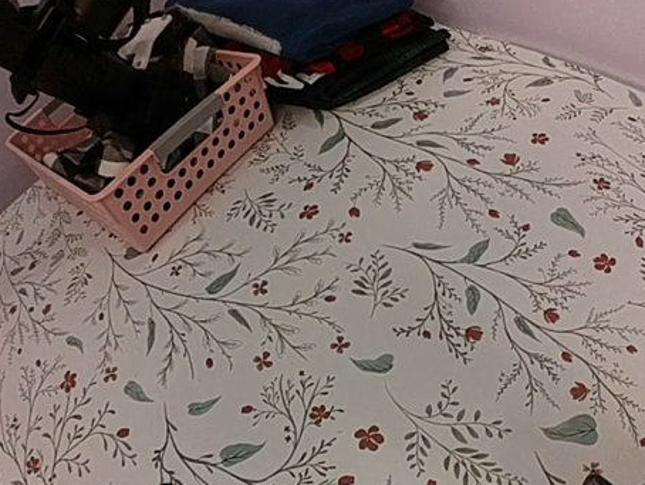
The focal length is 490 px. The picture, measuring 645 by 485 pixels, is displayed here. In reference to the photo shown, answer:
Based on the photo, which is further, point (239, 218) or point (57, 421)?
point (239, 218)

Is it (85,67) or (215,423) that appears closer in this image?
(215,423)

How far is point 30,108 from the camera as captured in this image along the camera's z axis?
22.05 inches

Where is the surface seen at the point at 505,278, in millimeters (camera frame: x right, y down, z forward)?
(124, 24, 314)

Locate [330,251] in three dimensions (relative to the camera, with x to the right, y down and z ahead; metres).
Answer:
(0.006, 0.007, 0.369)

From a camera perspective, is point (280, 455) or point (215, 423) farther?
point (215, 423)

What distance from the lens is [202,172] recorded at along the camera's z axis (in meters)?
0.45

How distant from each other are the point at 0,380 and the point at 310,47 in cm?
42.3

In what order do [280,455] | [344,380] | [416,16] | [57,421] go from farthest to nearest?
[416,16] → [57,421] → [344,380] → [280,455]

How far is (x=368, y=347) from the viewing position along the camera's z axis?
30.9 cm

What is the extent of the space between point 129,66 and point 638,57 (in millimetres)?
508

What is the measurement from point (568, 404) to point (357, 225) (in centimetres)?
20.7

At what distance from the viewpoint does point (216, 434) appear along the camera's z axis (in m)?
0.30

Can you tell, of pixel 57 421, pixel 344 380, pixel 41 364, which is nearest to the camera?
pixel 344 380

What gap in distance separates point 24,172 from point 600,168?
2.319ft

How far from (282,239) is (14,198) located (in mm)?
474

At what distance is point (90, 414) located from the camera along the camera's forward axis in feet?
1.08

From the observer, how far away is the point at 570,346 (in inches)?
10.58

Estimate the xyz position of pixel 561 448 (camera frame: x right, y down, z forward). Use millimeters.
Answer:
(133, 116, 232)

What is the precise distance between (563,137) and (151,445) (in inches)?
16.33

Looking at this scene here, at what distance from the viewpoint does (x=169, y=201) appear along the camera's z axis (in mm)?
426

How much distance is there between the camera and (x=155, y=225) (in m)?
0.42

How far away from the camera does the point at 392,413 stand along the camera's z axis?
0.906ft
